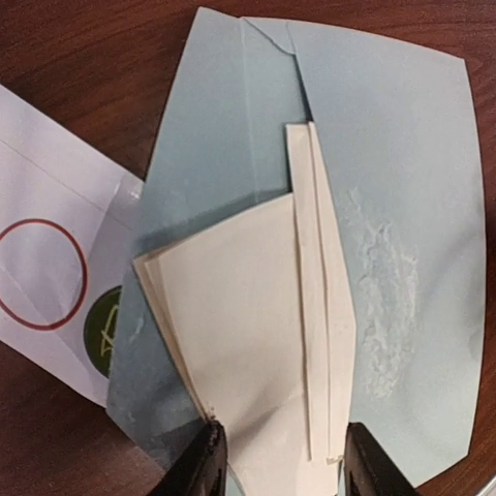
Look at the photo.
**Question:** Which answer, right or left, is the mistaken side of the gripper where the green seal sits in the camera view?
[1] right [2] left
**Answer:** 1

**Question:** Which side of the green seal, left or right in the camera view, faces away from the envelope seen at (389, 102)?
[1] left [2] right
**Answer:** 1

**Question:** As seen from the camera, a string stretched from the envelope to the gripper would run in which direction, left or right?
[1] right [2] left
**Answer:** 2

